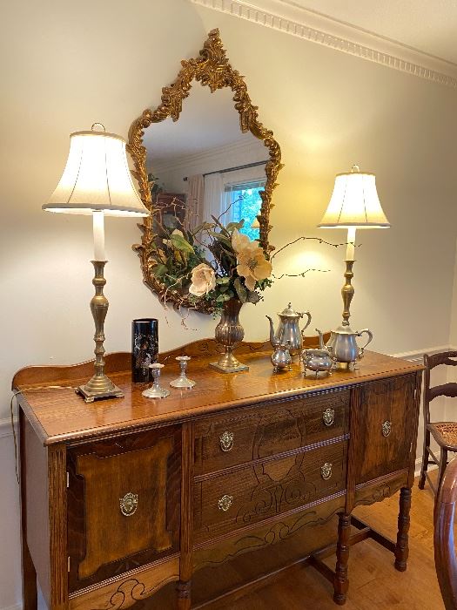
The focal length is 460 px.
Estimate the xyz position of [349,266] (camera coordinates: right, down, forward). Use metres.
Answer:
(0.59, -0.19, 2.23)

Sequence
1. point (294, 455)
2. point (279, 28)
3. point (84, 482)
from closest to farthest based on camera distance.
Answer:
point (84, 482) → point (294, 455) → point (279, 28)

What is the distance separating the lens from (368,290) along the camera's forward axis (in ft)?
8.75

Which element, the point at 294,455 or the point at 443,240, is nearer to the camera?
the point at 294,455

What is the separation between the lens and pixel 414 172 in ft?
9.05

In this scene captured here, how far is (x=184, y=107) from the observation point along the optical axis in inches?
74.9

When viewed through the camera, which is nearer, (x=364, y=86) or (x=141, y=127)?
(x=141, y=127)

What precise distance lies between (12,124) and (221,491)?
57.1 inches

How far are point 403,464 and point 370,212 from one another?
1181 mm

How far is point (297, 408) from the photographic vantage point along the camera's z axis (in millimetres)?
1736

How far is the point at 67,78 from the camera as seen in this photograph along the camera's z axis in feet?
5.45

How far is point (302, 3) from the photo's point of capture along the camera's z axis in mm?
2064

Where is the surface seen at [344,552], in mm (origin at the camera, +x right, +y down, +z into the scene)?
(499, 1063, 1981)

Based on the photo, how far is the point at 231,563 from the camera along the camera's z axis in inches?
87.8

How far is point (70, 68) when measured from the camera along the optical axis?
5.45ft

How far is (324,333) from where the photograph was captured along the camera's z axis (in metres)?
2.49

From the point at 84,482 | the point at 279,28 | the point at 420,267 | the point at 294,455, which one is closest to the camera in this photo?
the point at 84,482

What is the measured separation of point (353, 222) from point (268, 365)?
75 centimetres

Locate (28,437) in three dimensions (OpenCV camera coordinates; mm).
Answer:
(-685, 454, 1573)

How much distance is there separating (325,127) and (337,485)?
1.71 meters

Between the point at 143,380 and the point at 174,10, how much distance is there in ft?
4.78

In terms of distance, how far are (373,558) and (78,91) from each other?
8.11ft

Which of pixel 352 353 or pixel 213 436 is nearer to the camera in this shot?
pixel 213 436
